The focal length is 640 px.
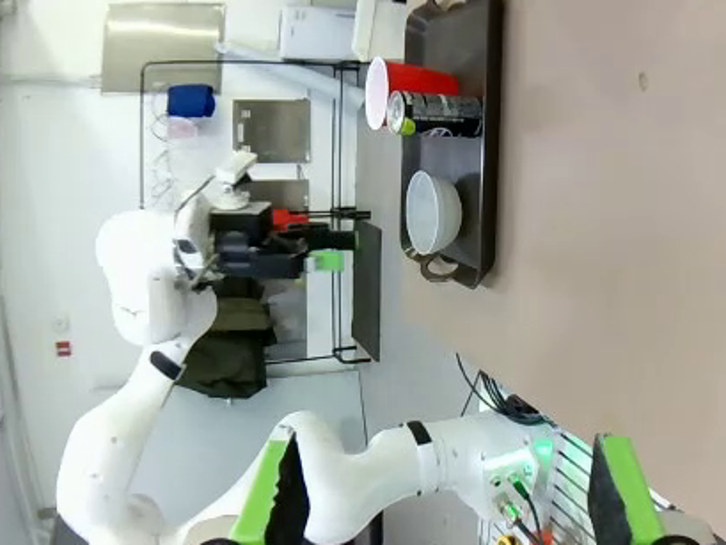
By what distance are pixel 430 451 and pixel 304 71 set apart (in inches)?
144.88

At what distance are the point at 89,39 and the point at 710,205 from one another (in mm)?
4311

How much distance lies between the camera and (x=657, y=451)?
0.499 meters

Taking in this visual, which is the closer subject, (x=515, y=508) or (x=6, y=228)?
(x=515, y=508)

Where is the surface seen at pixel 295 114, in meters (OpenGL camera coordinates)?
(-0.468, 1.062, -4.258)

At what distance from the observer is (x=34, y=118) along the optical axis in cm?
391.9

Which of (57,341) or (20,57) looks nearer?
(20,57)

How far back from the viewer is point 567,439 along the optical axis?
87.4 centimetres

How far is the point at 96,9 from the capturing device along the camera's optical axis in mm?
3837

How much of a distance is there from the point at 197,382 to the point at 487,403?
11.010 ft

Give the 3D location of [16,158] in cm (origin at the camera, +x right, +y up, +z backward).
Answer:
(-239.2, 77.1, -395.9)

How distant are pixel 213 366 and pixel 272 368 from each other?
53.9 centimetres

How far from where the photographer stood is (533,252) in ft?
2.249

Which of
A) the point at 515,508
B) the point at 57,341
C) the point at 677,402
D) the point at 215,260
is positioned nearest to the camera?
the point at 677,402

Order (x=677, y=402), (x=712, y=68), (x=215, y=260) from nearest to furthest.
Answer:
(x=712, y=68) < (x=677, y=402) < (x=215, y=260)

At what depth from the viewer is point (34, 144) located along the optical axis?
3.962m

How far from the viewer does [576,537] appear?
866mm

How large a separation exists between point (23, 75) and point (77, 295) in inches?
61.78

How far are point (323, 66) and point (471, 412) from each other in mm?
3573

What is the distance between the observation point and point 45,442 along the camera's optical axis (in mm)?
4459

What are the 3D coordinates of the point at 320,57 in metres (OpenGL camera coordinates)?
(-0.291, 1.361, -3.949)

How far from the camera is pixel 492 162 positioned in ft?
2.442

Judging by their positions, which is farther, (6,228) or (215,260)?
(6,228)
